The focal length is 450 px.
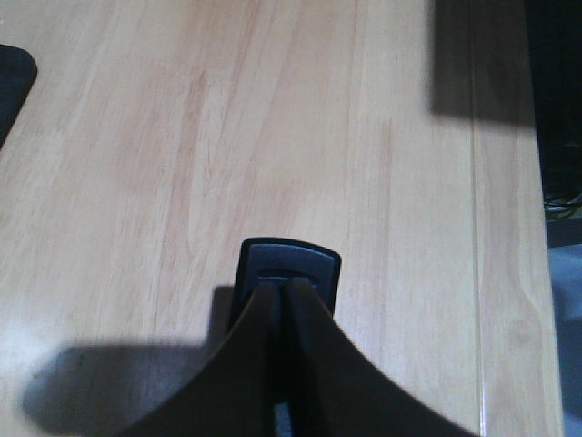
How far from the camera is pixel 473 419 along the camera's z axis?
8.13 inches

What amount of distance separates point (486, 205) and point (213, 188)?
0.149 metres

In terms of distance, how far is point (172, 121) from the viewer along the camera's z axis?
25.6 cm

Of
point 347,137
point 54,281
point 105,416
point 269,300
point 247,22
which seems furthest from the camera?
point 247,22

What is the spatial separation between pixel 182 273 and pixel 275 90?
11.9 cm

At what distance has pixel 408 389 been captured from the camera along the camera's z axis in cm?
21.0

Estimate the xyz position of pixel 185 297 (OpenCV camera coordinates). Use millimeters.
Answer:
(-45, 45, 217)

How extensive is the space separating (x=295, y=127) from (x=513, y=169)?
0.126 meters

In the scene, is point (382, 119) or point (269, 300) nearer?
point (269, 300)

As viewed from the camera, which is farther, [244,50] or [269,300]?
[244,50]

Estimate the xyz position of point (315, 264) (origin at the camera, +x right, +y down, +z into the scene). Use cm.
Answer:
(1.1, 1.9, 13.8)

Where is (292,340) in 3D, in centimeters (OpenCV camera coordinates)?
(0.3, 2.9, 9.6)

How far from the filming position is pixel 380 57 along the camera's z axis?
28.2cm

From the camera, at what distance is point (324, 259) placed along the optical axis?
138mm

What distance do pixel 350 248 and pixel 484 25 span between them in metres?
0.184

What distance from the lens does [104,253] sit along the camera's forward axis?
22.5 cm

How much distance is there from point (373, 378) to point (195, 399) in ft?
0.093

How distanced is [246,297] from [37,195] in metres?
0.158

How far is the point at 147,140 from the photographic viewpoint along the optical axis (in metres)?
0.251

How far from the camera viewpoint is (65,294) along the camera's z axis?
218mm

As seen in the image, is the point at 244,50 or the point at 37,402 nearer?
the point at 37,402

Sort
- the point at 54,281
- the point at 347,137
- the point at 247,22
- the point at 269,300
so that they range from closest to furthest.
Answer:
the point at 269,300 → the point at 54,281 → the point at 347,137 → the point at 247,22

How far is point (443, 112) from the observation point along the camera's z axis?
0.881 ft
